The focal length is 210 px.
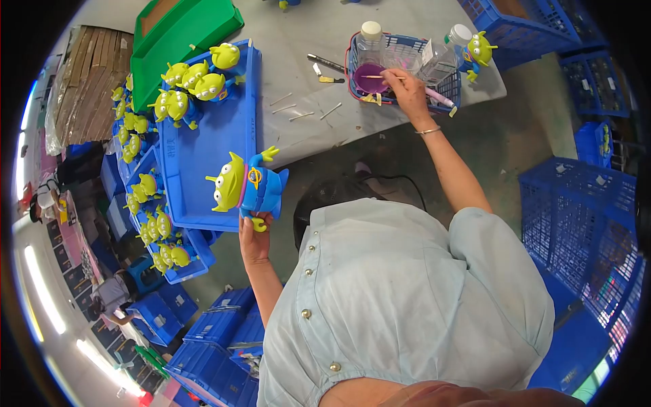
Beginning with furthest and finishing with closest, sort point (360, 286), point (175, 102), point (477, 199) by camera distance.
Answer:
1. point (175, 102)
2. point (477, 199)
3. point (360, 286)

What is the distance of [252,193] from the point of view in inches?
13.42

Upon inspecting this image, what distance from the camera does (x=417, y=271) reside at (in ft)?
0.58

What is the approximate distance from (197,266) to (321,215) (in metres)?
0.69

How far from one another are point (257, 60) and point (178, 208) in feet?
1.85

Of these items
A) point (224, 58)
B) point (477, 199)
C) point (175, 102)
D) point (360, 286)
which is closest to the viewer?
point (360, 286)

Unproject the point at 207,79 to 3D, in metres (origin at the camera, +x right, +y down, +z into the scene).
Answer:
(-0.338, -0.328, 0.384)

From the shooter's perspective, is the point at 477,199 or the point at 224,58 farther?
the point at 224,58

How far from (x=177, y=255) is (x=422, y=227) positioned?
83.2 centimetres

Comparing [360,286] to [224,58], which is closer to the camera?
[360,286]

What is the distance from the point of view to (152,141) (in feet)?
2.06

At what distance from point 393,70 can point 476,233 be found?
326 millimetres

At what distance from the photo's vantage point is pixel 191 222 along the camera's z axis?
576 millimetres

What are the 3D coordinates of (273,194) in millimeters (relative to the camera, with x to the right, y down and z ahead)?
(-116, -23, 361)

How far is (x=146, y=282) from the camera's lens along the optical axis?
1484mm

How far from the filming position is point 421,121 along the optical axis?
0.34 metres

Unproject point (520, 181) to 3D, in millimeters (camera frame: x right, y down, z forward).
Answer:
(1493, -214, 1217)

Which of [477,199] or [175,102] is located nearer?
[477,199]

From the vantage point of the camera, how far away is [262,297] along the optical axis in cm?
39.9

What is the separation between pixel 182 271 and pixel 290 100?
0.93 m

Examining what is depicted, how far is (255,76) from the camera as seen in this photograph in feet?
1.60

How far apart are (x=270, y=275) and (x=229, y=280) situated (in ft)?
5.43

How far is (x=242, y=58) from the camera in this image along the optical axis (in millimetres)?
411
